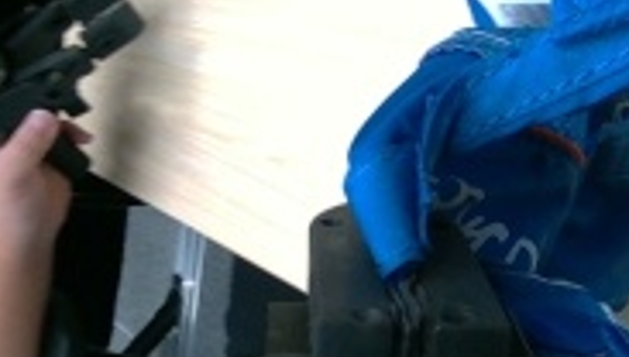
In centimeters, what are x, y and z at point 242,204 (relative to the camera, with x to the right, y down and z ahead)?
(-4.5, 1.7, 47.2)

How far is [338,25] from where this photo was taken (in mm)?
399

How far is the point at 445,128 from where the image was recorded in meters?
0.108

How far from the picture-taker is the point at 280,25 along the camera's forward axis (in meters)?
0.434

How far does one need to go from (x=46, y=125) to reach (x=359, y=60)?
8.10 inches

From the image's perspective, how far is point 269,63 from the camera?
44.3cm

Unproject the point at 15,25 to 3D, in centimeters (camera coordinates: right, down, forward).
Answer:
(-20.4, -10.4, 51.5)

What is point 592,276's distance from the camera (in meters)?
0.163

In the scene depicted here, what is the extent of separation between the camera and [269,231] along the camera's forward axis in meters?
0.452

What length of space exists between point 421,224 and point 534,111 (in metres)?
0.023

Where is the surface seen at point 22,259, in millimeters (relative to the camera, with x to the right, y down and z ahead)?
(-189, 53, 481)

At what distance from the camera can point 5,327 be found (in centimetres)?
48.7

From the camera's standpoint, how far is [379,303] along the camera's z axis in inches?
3.31

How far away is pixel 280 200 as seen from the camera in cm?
44.3

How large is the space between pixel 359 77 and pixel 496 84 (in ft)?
0.946
